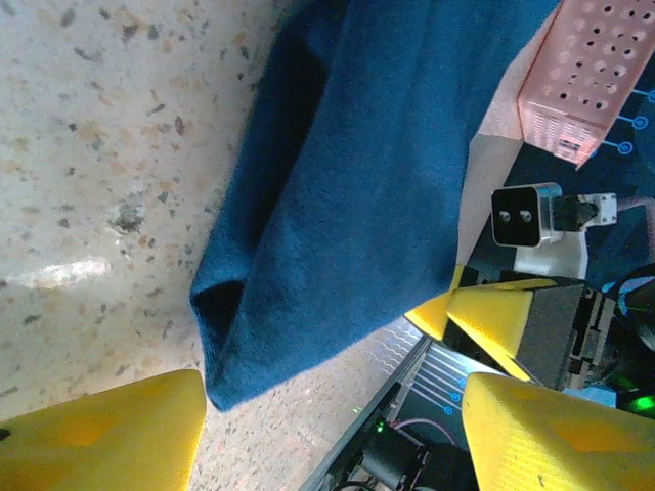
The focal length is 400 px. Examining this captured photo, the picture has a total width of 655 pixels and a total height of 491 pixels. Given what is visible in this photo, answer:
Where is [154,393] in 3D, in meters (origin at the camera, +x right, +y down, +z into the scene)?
(-0.034, 0.029, 0.077)

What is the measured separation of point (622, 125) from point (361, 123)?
0.64 m

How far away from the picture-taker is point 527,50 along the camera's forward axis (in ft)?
1.07

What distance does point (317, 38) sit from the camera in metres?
0.10

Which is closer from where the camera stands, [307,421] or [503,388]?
[503,388]

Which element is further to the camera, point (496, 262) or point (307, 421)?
point (496, 262)

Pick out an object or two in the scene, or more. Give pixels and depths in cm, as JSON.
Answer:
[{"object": "navy t-shirt", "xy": [348, 193], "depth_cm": 10.5}]

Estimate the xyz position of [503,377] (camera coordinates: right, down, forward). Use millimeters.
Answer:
(38, 29, 85)

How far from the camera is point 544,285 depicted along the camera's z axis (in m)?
0.21

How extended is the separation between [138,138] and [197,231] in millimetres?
28

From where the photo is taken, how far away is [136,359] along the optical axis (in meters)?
0.10

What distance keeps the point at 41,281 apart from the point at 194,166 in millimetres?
36

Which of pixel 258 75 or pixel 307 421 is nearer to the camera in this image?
pixel 258 75

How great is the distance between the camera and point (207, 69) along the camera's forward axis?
77mm

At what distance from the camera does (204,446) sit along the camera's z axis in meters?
0.15

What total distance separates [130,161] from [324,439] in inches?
12.50

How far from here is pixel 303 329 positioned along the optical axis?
0.11 meters

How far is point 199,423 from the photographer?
9.0 cm
